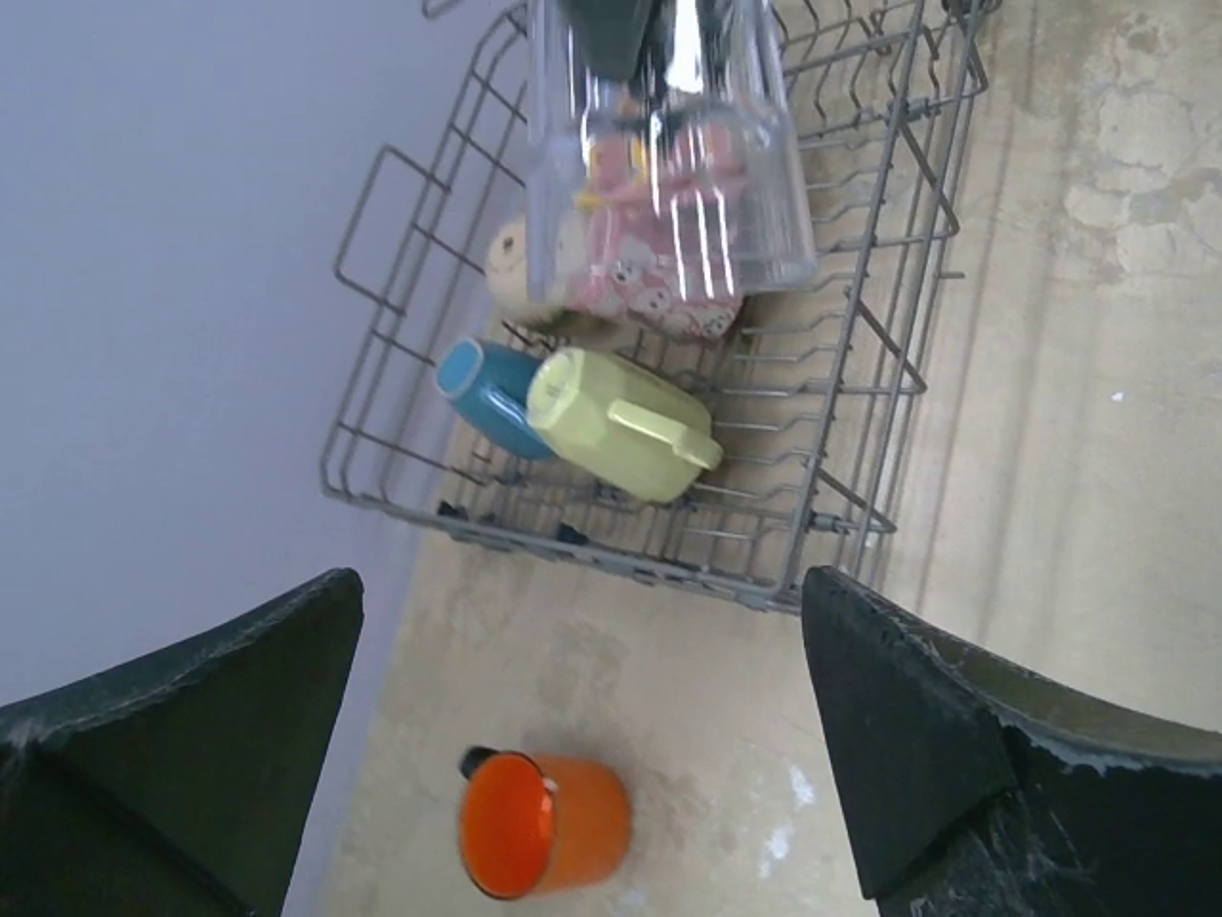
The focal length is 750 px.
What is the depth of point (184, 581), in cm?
61.3
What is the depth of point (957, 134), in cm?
53.9
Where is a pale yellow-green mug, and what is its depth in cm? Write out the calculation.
Position in the image: (613, 419)
Edge pixels: (535, 378), (708, 469)
Size in pixels = √((708 - 535)² + (469 - 378)²) = 195 px
Actual size ≈ 13.2 cm
Distance = focal length · actual size / size in pixels = 750 · 13.2 / 195 = 50.8 cm
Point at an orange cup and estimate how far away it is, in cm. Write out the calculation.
Position in the image: (527, 839)
Edge pixels: (461, 822), (629, 827)
Size in pixels = √((629 - 461)² + (827 - 822)²) = 168 px
Actual size ≈ 11.5 cm
Distance = focal length · actual size / size in pixels = 750 · 11.5 / 168 = 51.3 cm
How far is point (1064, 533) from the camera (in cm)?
41.2
